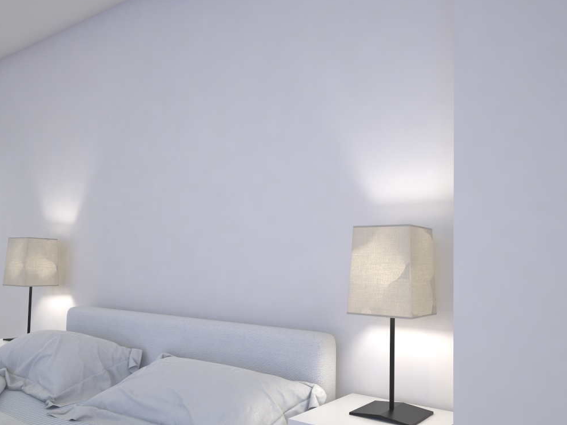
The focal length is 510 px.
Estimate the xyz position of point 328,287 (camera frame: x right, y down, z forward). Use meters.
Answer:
(0.17, 0.29, 1.92)

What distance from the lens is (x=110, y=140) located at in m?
2.83

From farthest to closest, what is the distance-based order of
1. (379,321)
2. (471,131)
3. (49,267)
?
(49,267)
(379,321)
(471,131)

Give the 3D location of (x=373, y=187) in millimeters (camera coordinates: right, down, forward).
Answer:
(327, -90, 1847)

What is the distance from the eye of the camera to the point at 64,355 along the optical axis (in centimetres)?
210

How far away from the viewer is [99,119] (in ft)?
9.54

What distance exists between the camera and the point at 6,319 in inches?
132

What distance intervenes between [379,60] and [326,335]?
1.02 meters

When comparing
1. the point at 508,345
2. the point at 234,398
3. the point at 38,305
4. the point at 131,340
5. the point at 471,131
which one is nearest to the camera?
the point at 508,345

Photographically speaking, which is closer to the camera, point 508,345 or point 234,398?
point 508,345

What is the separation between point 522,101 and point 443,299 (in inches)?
26.6

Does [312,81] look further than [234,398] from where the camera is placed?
Yes

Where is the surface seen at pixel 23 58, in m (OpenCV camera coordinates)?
(-1.77, -1.05, 3.50)

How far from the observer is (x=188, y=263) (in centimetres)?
237

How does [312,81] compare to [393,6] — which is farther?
[312,81]

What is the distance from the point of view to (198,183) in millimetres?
2385

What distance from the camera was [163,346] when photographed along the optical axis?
2175 mm

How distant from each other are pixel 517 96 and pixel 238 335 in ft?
4.13

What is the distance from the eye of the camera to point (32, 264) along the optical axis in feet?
9.14

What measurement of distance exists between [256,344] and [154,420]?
1.48ft

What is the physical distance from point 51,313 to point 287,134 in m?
1.94

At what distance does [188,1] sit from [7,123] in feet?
6.03

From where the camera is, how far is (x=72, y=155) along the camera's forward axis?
9.98 feet
